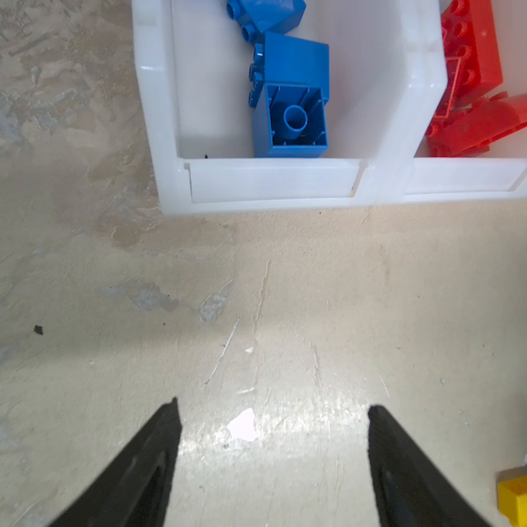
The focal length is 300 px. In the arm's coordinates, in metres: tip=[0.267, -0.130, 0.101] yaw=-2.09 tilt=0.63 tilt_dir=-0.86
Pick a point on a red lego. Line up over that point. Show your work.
Red lego: at (469, 35)
Where the gripper would land: (237, 364)
Offset right in the picture ≈ 0.150 m
Offset up in the picture ≈ 0.202 m
Picture right, in the arm's axes = (cos(yaw), sin(yaw)) = (cos(-2.09), sin(-2.09)) = (-0.496, -0.868)
Picture up, in the arm's axes = (-sin(yaw), cos(yaw)) = (0.868, -0.496)
Move = offset right · picture right + offset up · picture up = 0.150 · (-0.496, -0.868) + 0.202 · (0.868, -0.496) = (0.101, -0.230) m
New position = tip + move = (0.267, -0.130) + (0.101, -0.230) = (0.368, -0.360) m
Length of the move = √(0.101² + (-0.230)²) = 0.251 m
Lined up to begin with (within 0.02 m)? 0.251 ≥ 0.02, so no
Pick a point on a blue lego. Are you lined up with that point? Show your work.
Blue lego: at (287, 119)
Where the gripper would land: (237, 364)
Offset right in the picture ≈ 0.021 m
Offset up in the picture ≈ 0.127 m
Picture right, in the arm's axes = (cos(yaw), sin(yaw)) = (cos(-2.09), sin(-2.09)) = (-0.496, -0.868)
Picture up, in the arm's axes = (-sin(yaw), cos(yaw)) = (0.868, -0.496)
Move = offset right · picture right + offset up · picture up = 0.021 · (-0.496, -0.868) + 0.127 · (0.868, -0.496) = (0.100, -0.081) m
New position = tip + move = (0.267, -0.130) + (0.100, -0.081) = (0.367, -0.211) m
Length of the move = √(0.100² + (-0.081)²) = 0.129 m
Lined up (within 0.02 m)? 0.129 ≥ 0.02, so no
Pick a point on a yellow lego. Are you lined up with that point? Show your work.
Yellow lego: at (525, 500)
Where the gripper would land: (237, 364)
Offset right in the picture ≈ 0.200 m
Offset up in the picture ≈ -0.094 m
Picture right, in the arm's axes = (cos(yaw), sin(yaw)) = (cos(-2.09), sin(-2.09)) = (-0.496, -0.868)
Picture up, in the arm's axes = (-sin(yaw), cos(yaw)) = (0.868, -0.496)
Move = offset right · picture right + offset up · picture up = 0.200 · (-0.496, -0.868) + (-0.094) · (0.868, -0.496) = (-0.181, -0.127) m
New position = tip + move = (0.267, -0.130) + (-0.181, -0.127) = (0.086, -0.257) m
Length of the move = √((-0.181)² + (-0.127)²) = 0.221 m
Lined up (within 0.02 m)? 0.221 ≥ 0.02, so no
